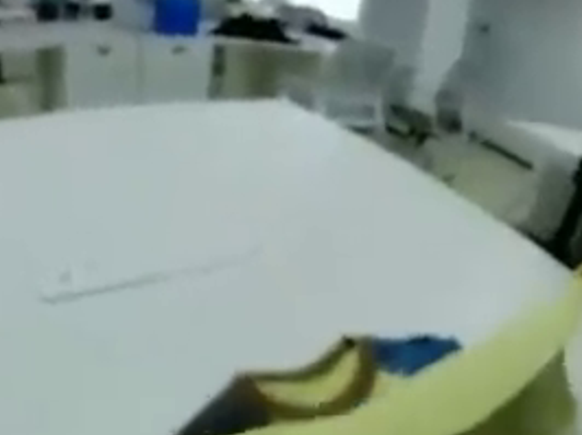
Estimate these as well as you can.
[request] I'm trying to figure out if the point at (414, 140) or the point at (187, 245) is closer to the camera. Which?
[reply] The point at (187, 245)
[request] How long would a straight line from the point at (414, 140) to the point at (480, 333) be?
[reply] Approx. 317.9 centimetres
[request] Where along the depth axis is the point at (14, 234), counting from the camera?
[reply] Approx. 46.6 centimetres
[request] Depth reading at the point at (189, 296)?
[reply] Approx. 43.6 centimetres
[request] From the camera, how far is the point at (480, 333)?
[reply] Approx. 47.8 centimetres
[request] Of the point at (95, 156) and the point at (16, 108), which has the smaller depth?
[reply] The point at (95, 156)
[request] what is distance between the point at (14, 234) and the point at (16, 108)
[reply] Approx. 338.1 centimetres
